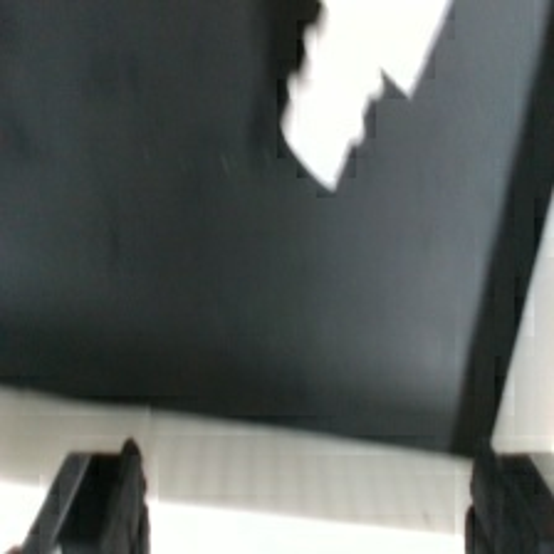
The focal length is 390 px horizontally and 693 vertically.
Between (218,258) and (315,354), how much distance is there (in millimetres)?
45

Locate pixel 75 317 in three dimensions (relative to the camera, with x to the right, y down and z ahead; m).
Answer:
(-0.079, 0.010, 0.151)

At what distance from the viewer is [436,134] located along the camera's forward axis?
0.138 meters

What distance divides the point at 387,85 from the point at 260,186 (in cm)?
4.8

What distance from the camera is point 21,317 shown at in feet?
0.491

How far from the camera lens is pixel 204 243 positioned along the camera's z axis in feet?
0.478

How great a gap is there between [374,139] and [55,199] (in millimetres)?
114

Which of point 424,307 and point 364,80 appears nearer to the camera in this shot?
point 364,80

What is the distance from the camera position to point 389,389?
163 mm

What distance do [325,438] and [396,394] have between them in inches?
1.25

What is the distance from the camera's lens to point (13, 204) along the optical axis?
139 millimetres

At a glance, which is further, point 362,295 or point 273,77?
point 362,295

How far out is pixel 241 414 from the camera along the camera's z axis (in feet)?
0.519

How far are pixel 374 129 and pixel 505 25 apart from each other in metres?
0.046

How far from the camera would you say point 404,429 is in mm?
168

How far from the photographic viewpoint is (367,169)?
0.460ft

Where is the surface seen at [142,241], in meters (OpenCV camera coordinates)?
(-0.051, -0.007, 0.145)

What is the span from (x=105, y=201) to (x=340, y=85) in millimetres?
86

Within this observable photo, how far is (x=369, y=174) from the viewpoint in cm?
14.1

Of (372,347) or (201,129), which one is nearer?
(201,129)

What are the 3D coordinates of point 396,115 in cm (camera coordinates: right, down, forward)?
(4.0, -3.1, 13.6)
